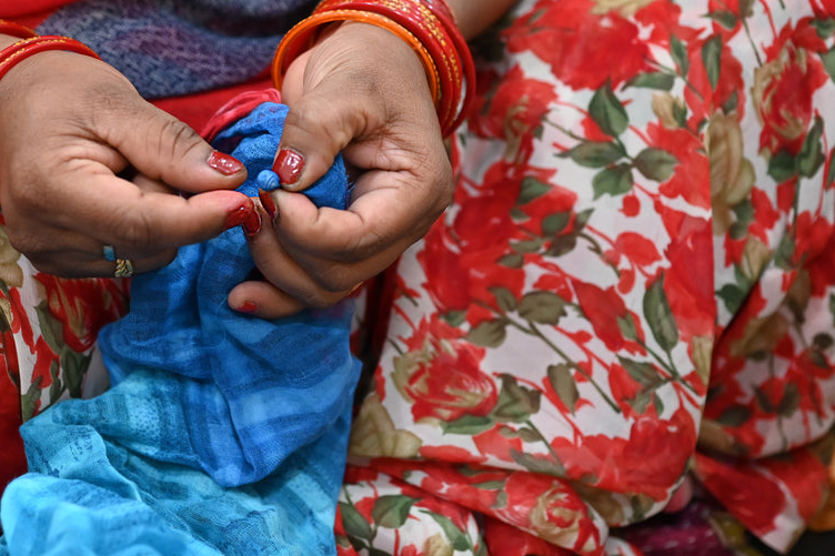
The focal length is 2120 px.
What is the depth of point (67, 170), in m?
0.739
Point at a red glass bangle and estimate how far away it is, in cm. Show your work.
Pixel: (406, 18)
Endpoints: (317, 6), (473, 68)
Span in the image = sqrt((473 - 317)^2 + (68 - 6)^2) = 168 px
True span ≈ 6.6 cm
Depth = focal length * true span / span in the image = 2120 * 6.6 / 168 = 83.3 cm
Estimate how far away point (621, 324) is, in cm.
84.6
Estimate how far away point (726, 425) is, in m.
0.940
